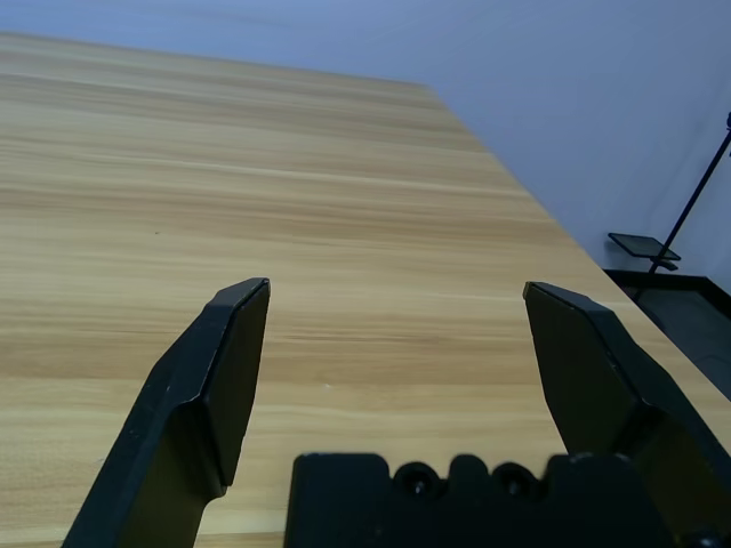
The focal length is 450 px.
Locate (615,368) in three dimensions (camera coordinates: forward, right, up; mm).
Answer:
(86, 49, -18)

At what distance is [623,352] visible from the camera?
0.089 meters

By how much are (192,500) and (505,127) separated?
114.2 cm

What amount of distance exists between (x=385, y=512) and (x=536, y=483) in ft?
0.069

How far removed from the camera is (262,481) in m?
0.193

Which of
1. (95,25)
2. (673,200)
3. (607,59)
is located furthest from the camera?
(673,200)

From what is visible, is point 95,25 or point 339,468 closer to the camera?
point 339,468

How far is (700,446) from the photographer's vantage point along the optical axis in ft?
0.230

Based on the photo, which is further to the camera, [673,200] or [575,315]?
[673,200]

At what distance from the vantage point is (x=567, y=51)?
1.017m

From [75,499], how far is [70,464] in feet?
0.064

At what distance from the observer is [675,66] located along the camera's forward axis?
3.617ft

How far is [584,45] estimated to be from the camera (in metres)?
1.016

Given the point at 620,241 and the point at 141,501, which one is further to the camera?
the point at 620,241

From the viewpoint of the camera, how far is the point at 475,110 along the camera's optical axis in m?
1.038

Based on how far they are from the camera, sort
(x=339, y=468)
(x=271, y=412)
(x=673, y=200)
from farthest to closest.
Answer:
(x=673, y=200), (x=271, y=412), (x=339, y=468)

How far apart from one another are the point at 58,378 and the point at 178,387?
0.202 meters

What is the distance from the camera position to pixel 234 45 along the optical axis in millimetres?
830

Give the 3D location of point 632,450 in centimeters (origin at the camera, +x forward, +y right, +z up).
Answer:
(8.3, 5.1, -3.3)

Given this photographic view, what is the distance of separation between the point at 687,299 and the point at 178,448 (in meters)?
1.978

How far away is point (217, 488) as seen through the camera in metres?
0.090

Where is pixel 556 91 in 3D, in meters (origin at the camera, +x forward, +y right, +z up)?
(1.065, 0.472, 0.433)

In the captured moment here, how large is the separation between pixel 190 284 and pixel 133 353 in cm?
6.5
